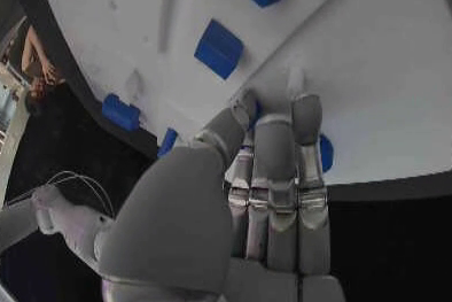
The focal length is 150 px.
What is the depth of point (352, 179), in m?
0.137
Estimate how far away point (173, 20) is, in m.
0.083
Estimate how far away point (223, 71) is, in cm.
7.6
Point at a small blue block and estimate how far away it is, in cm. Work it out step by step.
Position in the image: (218, 47)
Edge pixels: (201, 35), (237, 63)
Span in the image = sqrt((237 - 201)^2 + (63 - 35)^2) = 46 px
True span ≈ 2.1 cm
Distance from the camera = focal length * true span / span in the image = 150 * 2.1 / 46 = 6.8 cm
